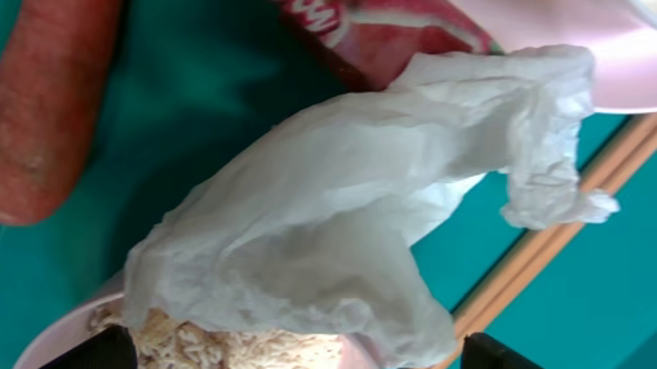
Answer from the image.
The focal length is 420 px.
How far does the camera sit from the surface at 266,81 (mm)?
about 135 millimeters
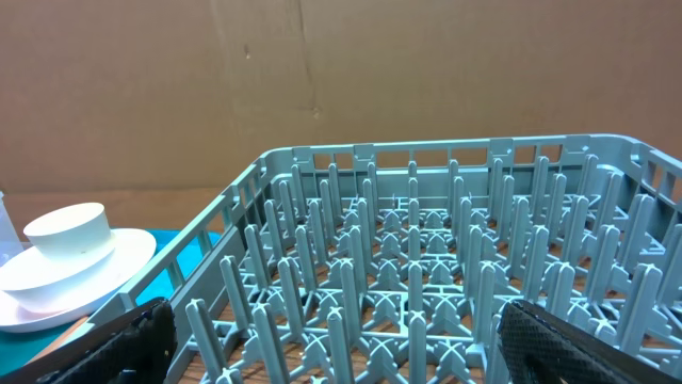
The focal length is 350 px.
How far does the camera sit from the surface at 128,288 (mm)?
about 255 millimeters
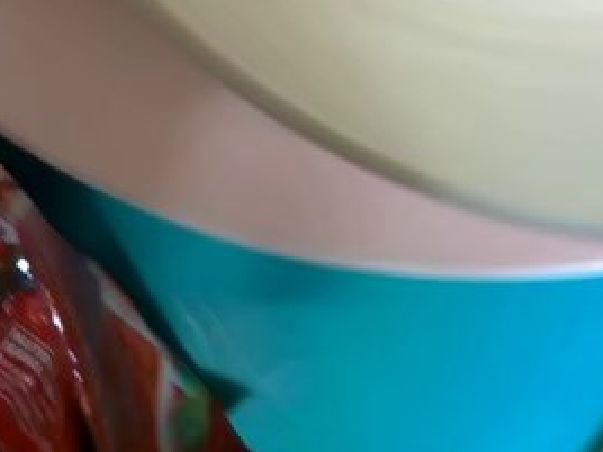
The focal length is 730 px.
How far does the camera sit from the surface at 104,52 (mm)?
about 79 millimeters
